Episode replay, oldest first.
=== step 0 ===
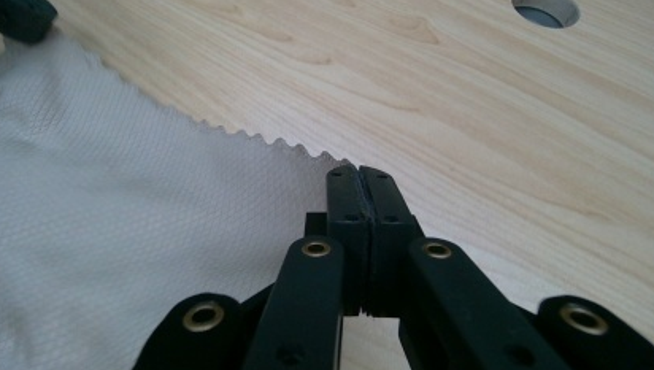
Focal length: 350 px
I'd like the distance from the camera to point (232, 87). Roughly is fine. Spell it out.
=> Two hundred ten millimetres.
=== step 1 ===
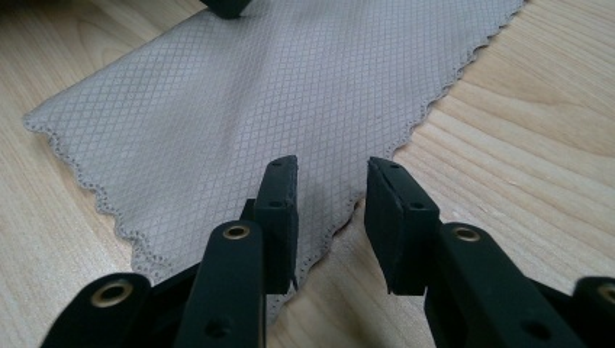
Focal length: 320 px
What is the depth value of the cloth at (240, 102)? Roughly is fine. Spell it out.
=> One hundred thirty-six millimetres.
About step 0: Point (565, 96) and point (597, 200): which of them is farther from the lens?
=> Point (565, 96).
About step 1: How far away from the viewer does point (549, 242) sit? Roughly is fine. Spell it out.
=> One hundred five millimetres.
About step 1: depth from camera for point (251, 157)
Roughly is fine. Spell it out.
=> One hundred fifteen millimetres.
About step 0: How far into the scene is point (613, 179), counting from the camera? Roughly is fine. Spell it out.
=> One hundred eighty-seven millimetres.
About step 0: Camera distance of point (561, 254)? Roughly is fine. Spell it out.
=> One hundred sixty-six millimetres.
